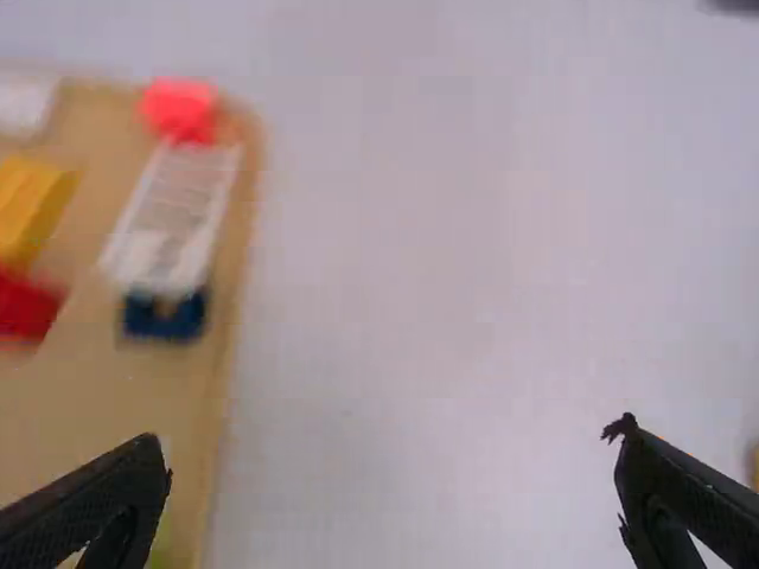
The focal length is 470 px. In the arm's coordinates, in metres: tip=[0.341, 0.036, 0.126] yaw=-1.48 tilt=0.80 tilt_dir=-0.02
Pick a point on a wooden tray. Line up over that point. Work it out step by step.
Wooden tray: pixel (222, 390)
Where the gripper would land: (359, 452)
Gap right in the picture ≈ -0.074 m
Gap up in the picture ≈ 0.031 m
Picture right, in the arm's axes = (cos(yaw), sin(yaw)) = (cos(-1.48), sin(-1.48)) = (0.091, -0.996)
Picture up, in the arm's axes = (-sin(yaw), cos(yaw)) = (0.996, 0.091)
Move = gap right * picture right + gap up * picture up = -0.074 * (0.091, -0.996) + 0.031 * (0.996, 0.091) = (0.024, 0.077) m
Target = tip + move = (0.341, 0.036) + (0.024, 0.077) = (0.365, 0.113) m
Length of the move = sqrt(0.024^2 + 0.077^2) = 0.081 m
Lined up before moving (within 0.02 m)? 0.081 >= 0.02, so no
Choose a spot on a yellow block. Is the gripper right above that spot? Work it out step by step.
Yellow block: pixel (32, 210)
Where the gripper would land: (359, 452)
Gap right in the picture ≈ -0.170 m
Gap up in the picture ≈ 0.116 m
Picture right, in the arm's axes = (cos(yaw), sin(yaw)) = (cos(-1.48), sin(-1.48)) = (0.091, -0.996)
Picture up, in the arm's axes = (-sin(yaw), cos(yaw)) = (0.996, 0.091)
Move = gap right * picture right + gap up * picture up = -0.170 * (0.091, -0.996) + 0.116 * (0.996, 0.091) = (0.100, 0.180) m
Target = tip + move = (0.341, 0.036) + (0.100, 0.180) = (0.441, 0.216) m
Length of the move = sqrt(0.100^2 + 0.180^2) = 0.206 m
Lined up (within 0.02 m)? 0.206 >= 0.02, so no
